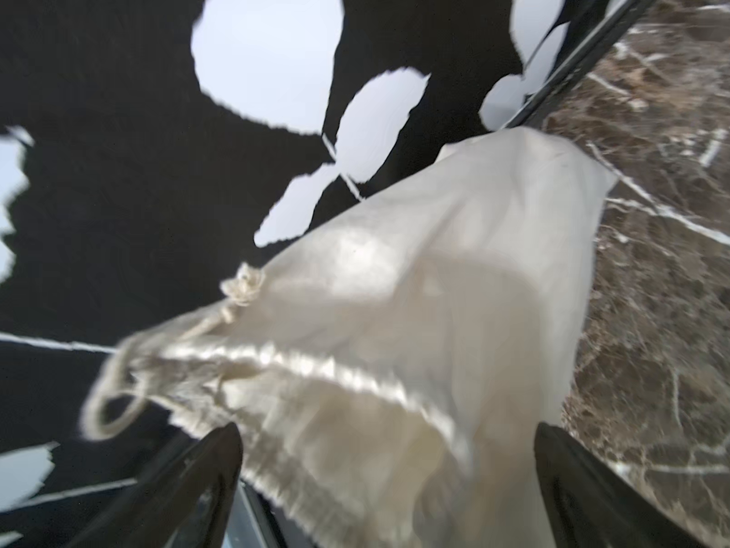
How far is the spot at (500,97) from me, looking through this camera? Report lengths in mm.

322 mm

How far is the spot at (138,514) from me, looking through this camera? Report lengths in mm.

65 mm

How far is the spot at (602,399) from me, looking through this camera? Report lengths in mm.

225 mm

